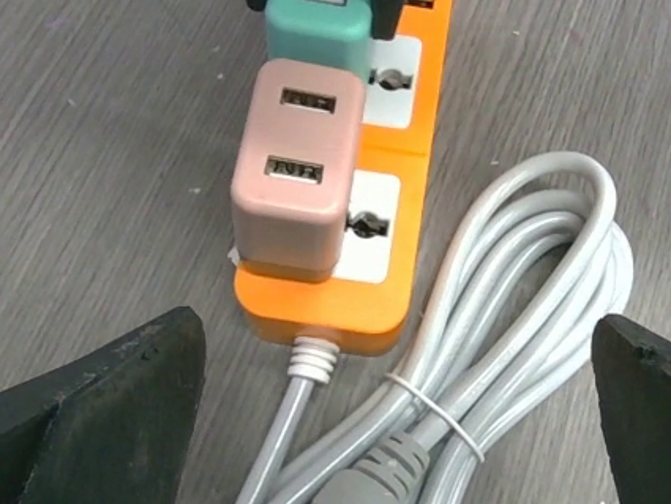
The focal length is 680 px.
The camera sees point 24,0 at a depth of 26 centimetres.
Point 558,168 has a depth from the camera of 21 centimetres.
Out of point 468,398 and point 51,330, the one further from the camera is point 51,330.
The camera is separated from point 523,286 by 22 centimetres.
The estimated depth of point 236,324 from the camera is 22 centimetres.
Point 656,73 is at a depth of 25 centimetres.
